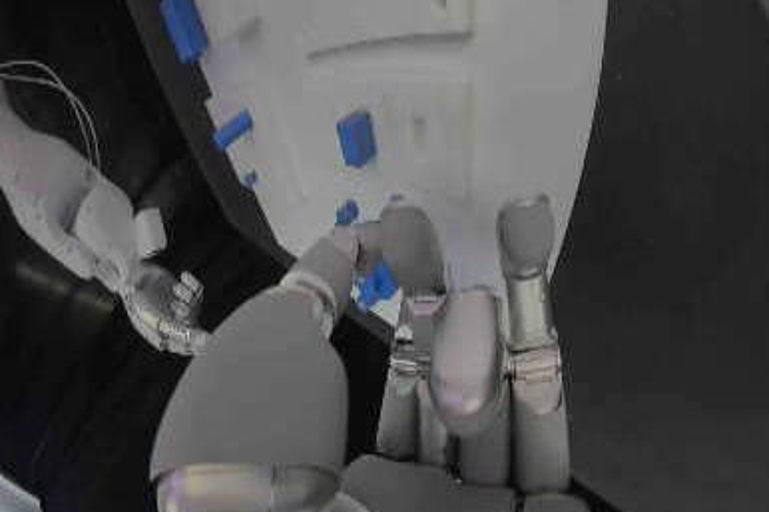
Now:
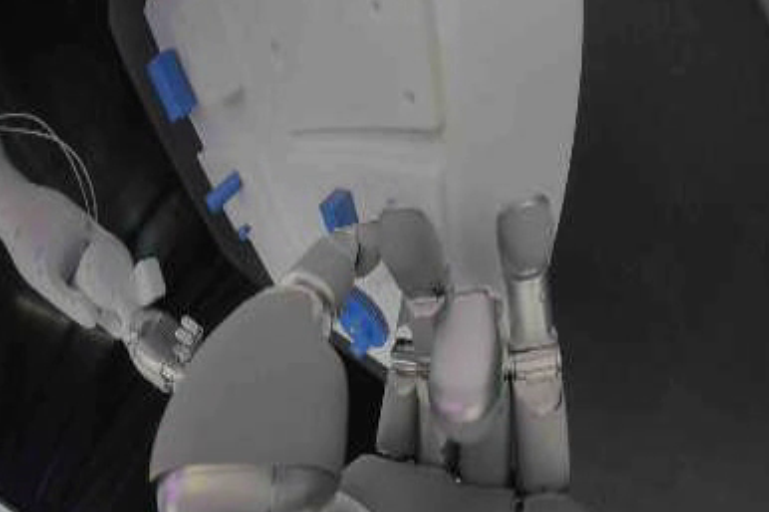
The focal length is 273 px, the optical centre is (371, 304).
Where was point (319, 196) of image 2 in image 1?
[336, 118]
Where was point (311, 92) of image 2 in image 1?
[335, 8]
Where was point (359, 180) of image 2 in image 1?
[379, 98]
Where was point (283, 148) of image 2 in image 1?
[299, 77]
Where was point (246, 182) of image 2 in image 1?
[255, 121]
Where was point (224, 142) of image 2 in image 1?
[234, 81]
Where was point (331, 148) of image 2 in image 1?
[351, 68]
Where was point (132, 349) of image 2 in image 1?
[129, 304]
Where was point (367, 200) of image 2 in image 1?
[386, 120]
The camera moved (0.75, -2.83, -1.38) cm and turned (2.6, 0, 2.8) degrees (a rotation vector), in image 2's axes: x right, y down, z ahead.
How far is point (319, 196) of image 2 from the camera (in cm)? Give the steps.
Same point in image 1: (336, 118)
Lens distortion: too large to triangulate
Depth ≈ 19.7 cm
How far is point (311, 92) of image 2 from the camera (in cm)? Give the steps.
Same point in image 1: (335, 8)
Lens distortion: too large to triangulate
Depth ≈ 13.6 cm
